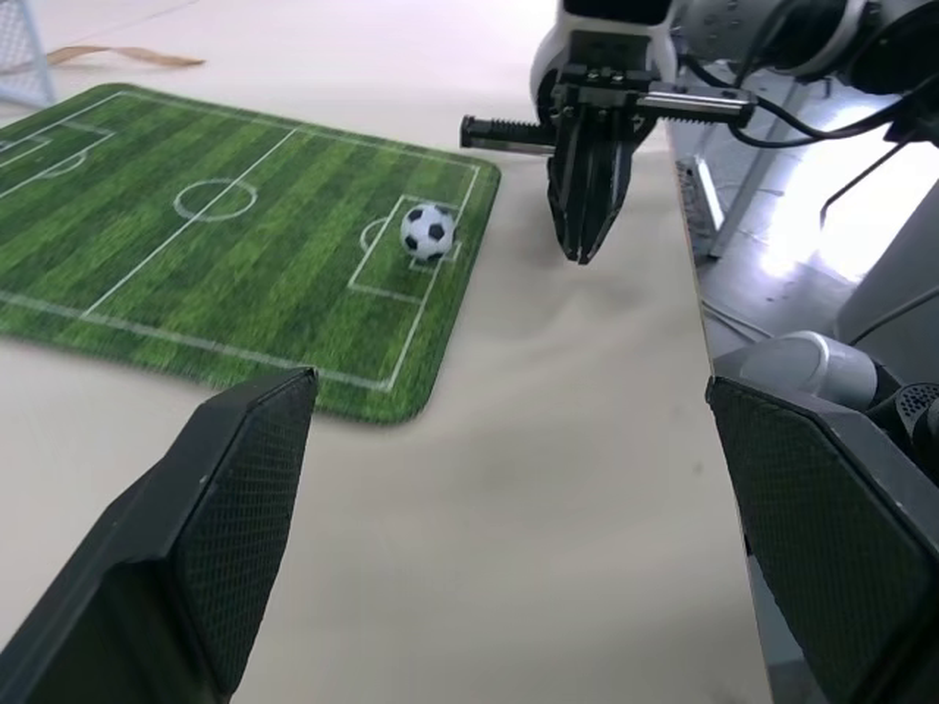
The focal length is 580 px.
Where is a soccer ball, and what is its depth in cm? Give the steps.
Pixel: (429, 226)
Endpoints: (427, 204), (427, 261)
Span in the image = 261 - 204 = 57 px
Real span: about 2.2 cm
Depth = focal length * real span / span in the image = 580 * 2.2 / 57 = 22.4 cm
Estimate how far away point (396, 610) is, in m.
0.131
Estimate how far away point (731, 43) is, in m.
0.294
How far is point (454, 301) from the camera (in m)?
0.218
